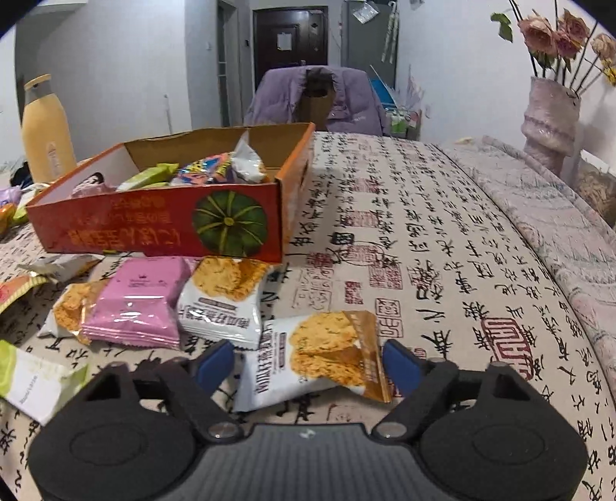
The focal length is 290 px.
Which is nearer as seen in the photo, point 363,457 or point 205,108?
point 363,457

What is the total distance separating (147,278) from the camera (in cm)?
18.0

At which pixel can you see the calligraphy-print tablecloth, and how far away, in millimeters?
(442, 239), 256 millimeters

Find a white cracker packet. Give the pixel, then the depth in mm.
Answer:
(308,358), 139 mm

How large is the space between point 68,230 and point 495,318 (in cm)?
39.8

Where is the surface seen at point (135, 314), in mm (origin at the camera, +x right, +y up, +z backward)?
(-110, -23, -156)

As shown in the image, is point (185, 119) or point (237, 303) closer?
point (237, 303)

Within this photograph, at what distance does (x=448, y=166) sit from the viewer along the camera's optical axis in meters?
0.44

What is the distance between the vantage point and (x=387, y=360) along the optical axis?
0.13 meters

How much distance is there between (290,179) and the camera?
20.9 cm

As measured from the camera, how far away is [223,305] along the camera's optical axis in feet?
0.57

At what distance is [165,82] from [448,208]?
2.92 m

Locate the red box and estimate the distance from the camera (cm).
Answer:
(161, 227), 20.5 cm

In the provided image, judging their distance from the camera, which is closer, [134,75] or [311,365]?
[311,365]

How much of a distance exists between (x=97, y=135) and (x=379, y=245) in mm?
3575

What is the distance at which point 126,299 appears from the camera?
162 millimetres

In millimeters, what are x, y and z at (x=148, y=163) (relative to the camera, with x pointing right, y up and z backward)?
(-267, 191, -393)

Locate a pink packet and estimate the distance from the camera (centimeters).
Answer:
(134, 304), 16.1 centimeters

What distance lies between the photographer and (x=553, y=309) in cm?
17.8

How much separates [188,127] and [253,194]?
2827mm

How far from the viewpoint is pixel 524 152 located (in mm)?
447
